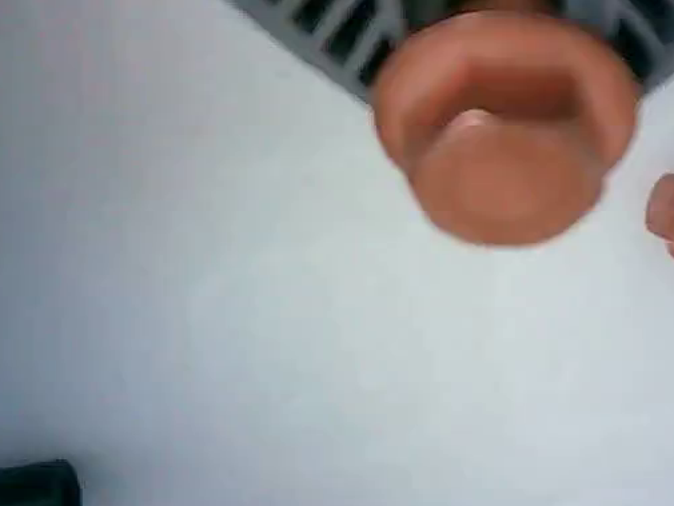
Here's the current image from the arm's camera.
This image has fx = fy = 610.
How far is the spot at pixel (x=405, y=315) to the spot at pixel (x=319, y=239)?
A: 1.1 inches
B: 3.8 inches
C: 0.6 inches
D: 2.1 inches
D

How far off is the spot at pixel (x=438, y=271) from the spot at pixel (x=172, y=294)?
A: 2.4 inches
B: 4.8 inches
B

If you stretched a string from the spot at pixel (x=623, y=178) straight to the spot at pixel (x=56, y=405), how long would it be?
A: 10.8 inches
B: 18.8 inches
A

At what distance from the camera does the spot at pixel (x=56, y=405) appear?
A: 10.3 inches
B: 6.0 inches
A

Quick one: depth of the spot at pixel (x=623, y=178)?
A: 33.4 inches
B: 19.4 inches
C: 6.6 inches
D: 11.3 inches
D

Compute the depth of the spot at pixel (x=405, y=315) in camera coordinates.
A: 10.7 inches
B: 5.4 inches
A

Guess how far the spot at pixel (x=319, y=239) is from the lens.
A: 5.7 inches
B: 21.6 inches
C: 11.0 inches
C

